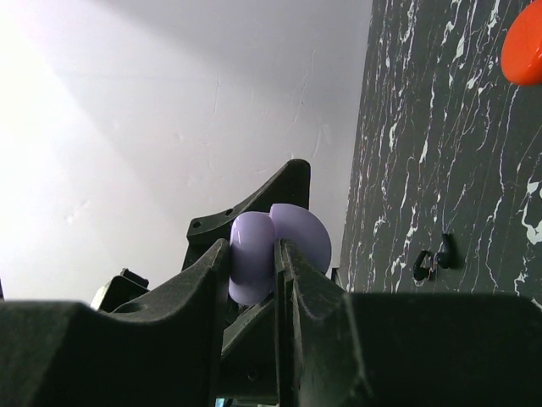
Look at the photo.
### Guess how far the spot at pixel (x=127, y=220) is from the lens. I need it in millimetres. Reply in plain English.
In this image, the depth of the spot at pixel (x=127, y=220) is roughly 860 mm.

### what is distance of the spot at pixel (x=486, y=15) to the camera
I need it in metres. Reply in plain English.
In camera coordinates, the spot at pixel (x=486, y=15) has a depth of 0.276 m.

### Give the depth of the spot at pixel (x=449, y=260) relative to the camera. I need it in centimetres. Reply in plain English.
In this image, the depth of the spot at pixel (x=449, y=260) is roughly 29.9 cm.

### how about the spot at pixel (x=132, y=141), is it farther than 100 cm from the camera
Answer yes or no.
no

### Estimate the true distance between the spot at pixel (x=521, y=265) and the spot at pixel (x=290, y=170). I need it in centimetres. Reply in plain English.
The Euclidean distance from the spot at pixel (x=521, y=265) to the spot at pixel (x=290, y=170) measures 16.3 cm.

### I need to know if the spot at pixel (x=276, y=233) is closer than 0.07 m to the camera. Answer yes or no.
no

